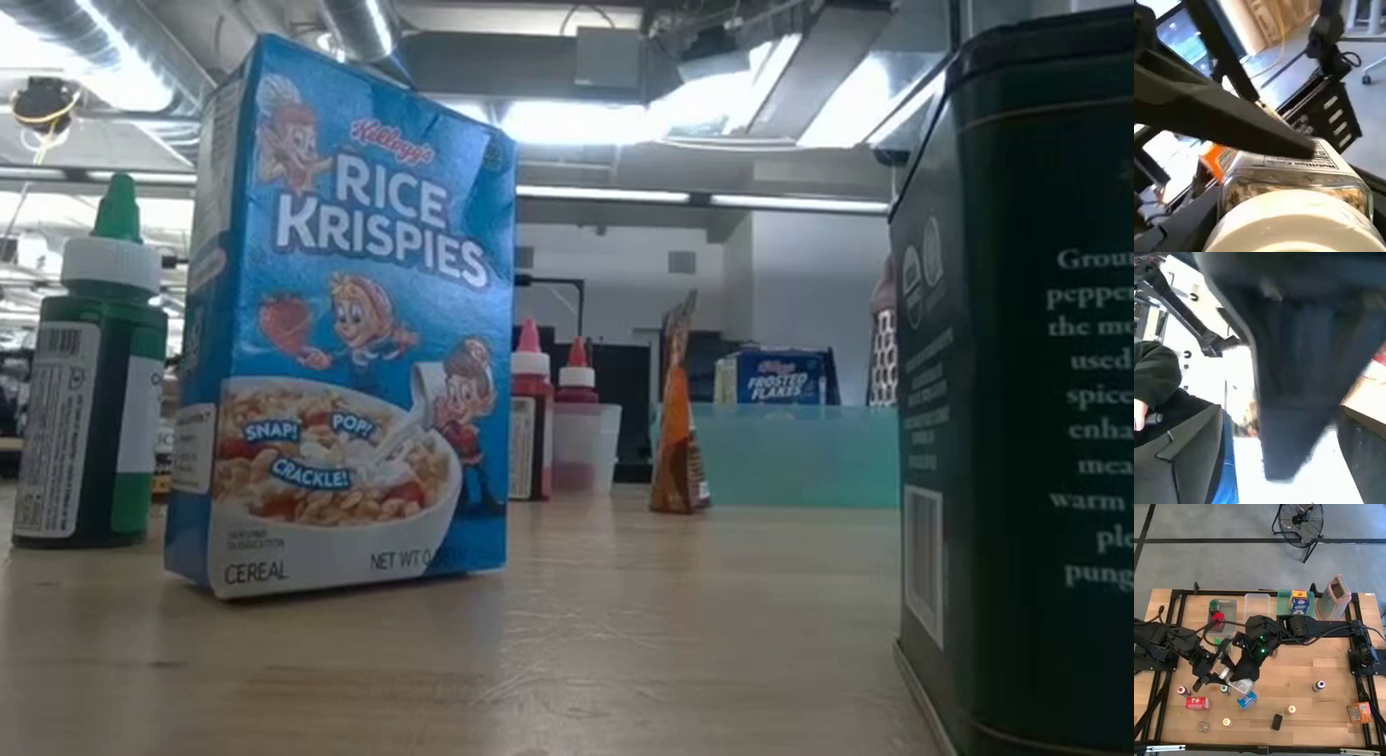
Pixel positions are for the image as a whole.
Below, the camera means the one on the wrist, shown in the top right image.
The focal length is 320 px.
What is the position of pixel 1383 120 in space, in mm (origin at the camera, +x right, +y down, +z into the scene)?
(724, -32, 1858)

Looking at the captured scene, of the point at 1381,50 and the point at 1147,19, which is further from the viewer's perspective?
the point at 1381,50

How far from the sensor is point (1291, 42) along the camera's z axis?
351.7 centimetres

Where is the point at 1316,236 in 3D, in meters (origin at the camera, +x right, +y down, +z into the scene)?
(0.011, 0.022, 0.061)

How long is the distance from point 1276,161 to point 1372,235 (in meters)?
0.036

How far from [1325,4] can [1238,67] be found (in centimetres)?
27.1

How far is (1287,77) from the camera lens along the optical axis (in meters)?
2.900

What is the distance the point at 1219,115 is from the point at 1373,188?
1.606 feet

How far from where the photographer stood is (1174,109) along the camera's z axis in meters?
0.086

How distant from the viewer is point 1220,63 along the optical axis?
2.106 feet

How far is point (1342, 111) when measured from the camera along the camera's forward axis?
2.736 ft

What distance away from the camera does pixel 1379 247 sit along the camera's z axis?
62 millimetres

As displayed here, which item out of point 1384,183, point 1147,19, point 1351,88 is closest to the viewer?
point 1147,19

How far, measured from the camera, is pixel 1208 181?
2.258ft

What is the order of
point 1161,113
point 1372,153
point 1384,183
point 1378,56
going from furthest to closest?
point 1378,56
point 1372,153
point 1384,183
point 1161,113

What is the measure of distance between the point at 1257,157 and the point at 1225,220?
0.096 feet

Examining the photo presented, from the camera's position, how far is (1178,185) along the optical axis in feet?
2.528

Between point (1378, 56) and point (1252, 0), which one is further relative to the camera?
point (1252, 0)

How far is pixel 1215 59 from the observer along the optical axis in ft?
2.091

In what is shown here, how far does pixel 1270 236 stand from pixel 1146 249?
0.083 ft

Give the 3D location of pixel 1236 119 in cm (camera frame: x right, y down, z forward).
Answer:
(-0.6, -0.2, 8.6)

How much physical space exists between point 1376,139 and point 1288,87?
1160 mm

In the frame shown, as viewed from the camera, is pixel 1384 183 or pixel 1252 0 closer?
pixel 1384 183
